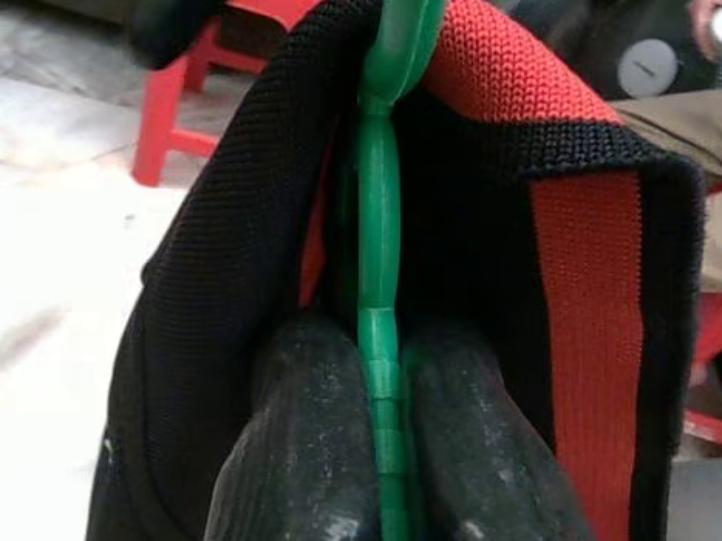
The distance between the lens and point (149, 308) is 9.2 cm.
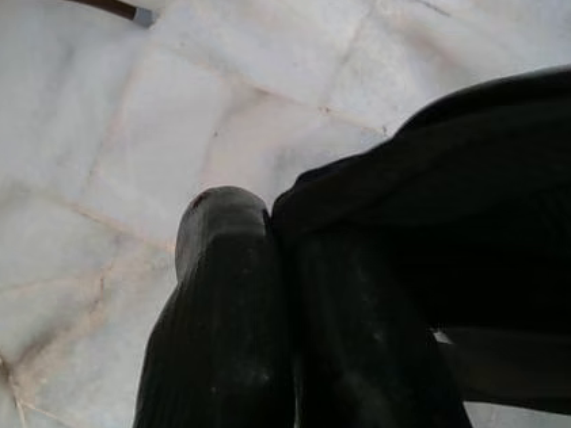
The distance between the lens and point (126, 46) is 72.6 cm.
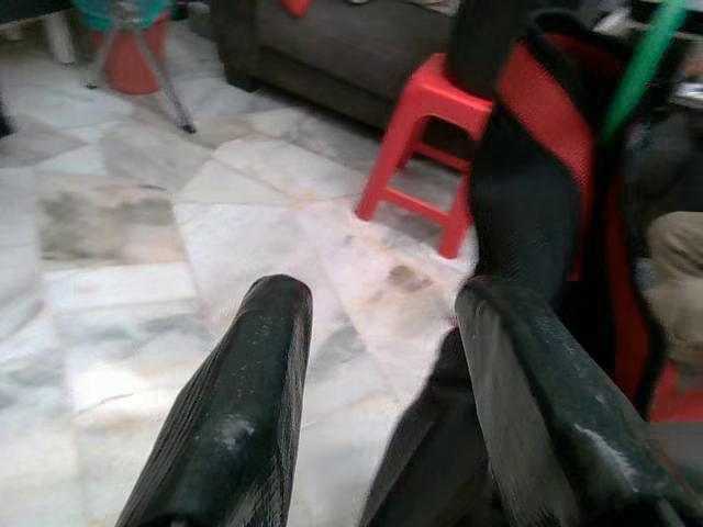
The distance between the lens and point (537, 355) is 6.6 cm.
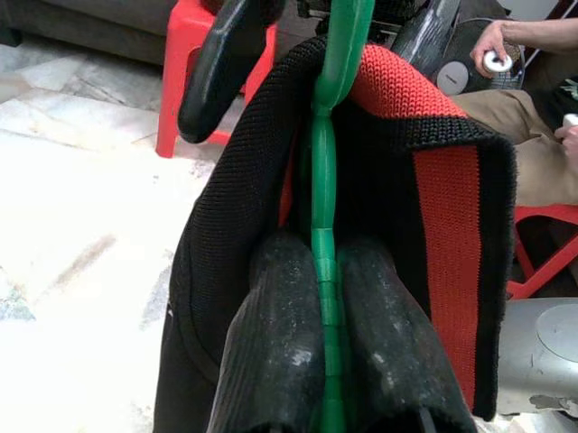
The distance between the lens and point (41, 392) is 67.9 cm.
